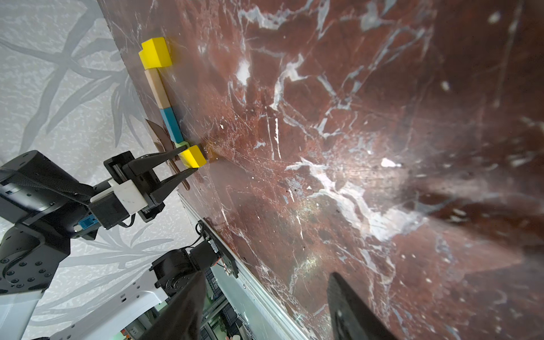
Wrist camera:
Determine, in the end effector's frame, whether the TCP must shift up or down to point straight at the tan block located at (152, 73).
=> up
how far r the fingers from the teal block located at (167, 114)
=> 33.4 centimetres
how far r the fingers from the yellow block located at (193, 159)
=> 24.5 centimetres
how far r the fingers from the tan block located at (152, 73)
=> 34.7 centimetres
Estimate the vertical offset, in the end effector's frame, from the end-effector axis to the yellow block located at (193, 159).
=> 3.2 centimetres down
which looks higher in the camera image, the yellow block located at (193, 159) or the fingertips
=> the yellow block located at (193, 159)
